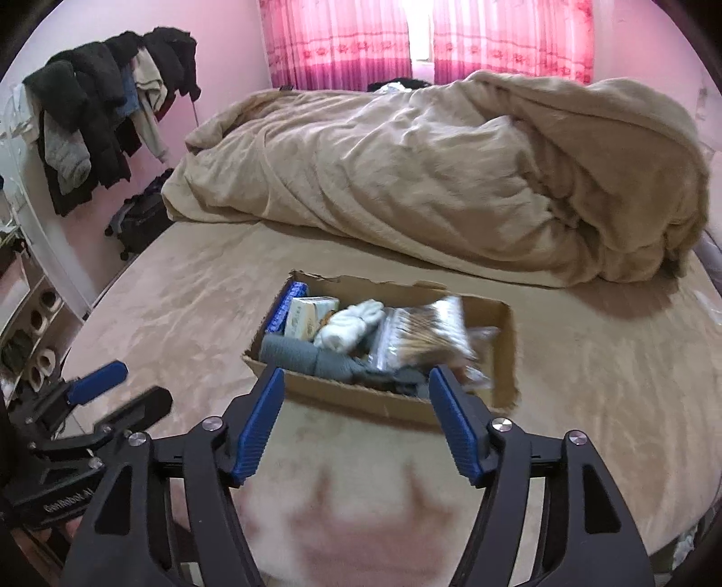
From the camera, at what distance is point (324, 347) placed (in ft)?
0.81

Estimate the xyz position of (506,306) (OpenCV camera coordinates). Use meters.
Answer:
(0.159, 0.011, 0.264)

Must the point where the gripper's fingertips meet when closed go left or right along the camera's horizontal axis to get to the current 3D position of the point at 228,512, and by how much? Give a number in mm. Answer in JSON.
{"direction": "left", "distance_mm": 31}

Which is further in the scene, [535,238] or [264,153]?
[264,153]

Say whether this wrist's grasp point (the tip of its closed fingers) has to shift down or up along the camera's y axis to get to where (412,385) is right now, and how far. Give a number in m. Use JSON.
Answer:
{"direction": "down", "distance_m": 0.048}

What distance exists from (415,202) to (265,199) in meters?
0.28

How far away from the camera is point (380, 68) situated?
1891mm

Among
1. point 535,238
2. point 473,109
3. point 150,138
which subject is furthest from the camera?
point 150,138

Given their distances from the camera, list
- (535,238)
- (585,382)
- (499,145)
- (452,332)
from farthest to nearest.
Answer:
(535,238)
(499,145)
(585,382)
(452,332)

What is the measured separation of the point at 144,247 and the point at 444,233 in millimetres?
1495

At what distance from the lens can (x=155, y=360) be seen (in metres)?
0.32

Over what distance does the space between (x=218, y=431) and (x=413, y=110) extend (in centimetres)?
61.5

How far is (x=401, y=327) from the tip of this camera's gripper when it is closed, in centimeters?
13.1

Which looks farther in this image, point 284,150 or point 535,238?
point 284,150

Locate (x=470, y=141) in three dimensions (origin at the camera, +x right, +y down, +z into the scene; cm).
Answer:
(16.4, -22.1, 33.0)

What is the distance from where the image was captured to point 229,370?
307 millimetres

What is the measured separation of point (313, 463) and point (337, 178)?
0.40m

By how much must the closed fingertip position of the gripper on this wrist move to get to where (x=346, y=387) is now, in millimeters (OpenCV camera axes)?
(-9, 37, 86)

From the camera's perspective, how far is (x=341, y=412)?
0.27 metres

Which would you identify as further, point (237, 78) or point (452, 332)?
point (237, 78)

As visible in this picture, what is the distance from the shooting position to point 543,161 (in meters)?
0.32

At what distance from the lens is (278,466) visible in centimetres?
23.1

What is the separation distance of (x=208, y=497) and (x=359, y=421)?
0.752 feet

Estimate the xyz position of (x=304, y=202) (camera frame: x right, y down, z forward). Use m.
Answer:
(-0.088, -0.160, 0.449)

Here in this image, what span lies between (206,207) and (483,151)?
0.60 m

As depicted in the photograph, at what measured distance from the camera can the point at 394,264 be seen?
0.43 meters

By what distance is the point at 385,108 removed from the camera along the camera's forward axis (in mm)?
522
